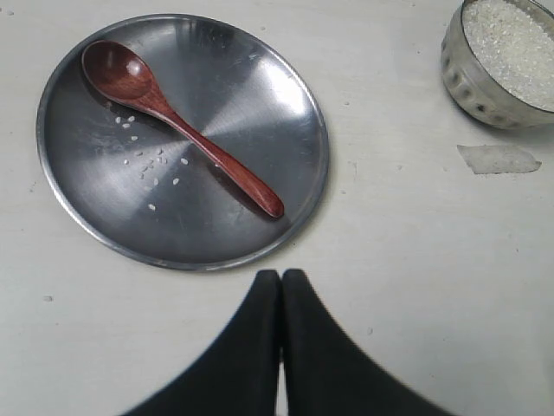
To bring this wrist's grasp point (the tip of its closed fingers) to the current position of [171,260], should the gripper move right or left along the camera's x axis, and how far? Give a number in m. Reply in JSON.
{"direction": "left", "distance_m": 0.066}

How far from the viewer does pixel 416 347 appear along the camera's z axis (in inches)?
11.70

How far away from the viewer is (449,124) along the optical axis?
0.40m

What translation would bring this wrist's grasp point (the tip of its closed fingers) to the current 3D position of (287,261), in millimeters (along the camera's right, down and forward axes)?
(7, 19, 177)

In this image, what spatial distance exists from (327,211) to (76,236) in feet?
0.56

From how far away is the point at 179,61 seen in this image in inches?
12.86

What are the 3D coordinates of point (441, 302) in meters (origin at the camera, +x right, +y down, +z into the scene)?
(0.123, 0.084, 0.317)

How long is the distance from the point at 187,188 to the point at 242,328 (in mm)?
217

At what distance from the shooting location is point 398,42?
42.2 cm

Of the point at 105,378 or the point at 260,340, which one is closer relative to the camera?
the point at 260,340

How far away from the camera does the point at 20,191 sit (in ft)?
0.86

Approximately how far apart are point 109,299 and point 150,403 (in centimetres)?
21.3

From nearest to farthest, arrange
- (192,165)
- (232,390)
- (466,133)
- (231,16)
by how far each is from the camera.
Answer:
(232,390), (192,165), (231,16), (466,133)

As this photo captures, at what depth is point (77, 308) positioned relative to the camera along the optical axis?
0.25 m

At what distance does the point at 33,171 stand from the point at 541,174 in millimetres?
422

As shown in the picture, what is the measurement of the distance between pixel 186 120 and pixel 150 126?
1.04 inches

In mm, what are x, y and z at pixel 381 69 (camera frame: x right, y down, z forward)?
(98, -111, 400)

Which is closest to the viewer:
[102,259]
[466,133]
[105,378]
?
[105,378]

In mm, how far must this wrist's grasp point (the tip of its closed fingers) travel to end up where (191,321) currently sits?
159

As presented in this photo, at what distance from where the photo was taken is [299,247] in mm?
303

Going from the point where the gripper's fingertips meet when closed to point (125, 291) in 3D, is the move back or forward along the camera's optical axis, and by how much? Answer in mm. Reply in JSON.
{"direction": "forward", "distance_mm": 138}

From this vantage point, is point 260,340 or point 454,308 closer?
point 260,340

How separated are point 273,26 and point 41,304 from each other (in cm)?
28.4

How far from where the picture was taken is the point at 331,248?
0.31m

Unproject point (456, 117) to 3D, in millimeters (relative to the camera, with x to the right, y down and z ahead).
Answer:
(169, -67, 402)

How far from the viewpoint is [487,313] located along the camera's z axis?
0.32 metres

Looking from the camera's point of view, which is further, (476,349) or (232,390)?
(476,349)
